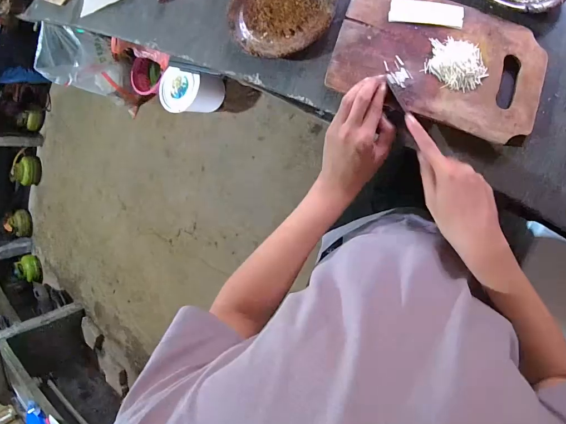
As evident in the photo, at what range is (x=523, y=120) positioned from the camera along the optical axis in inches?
13.85

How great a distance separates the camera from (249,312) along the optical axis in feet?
1.424

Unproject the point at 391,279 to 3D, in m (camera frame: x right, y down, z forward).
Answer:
(0.113, 0.073, 0.345)

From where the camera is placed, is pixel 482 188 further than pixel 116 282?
No

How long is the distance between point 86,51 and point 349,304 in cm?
168.6

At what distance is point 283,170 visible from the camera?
1524 millimetres

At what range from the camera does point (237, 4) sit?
49.6 centimetres

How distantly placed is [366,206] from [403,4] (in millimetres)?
347

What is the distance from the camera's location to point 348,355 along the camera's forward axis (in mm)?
246

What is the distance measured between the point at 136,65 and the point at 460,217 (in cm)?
168.2

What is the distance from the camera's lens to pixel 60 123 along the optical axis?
2.281 m

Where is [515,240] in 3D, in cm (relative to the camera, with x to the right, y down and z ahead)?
(40.3, 5.2, 49.6)

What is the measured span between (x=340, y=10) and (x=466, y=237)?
360mm

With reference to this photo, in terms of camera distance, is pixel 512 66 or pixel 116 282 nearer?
pixel 512 66

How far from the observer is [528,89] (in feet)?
1.120

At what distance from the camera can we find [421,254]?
0.377 meters

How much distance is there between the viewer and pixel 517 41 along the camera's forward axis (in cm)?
33.8

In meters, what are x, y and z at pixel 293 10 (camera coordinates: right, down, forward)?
(0.005, -0.313, 0.466)

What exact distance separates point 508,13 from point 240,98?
1.385 meters

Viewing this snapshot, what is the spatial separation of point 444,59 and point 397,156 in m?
0.221
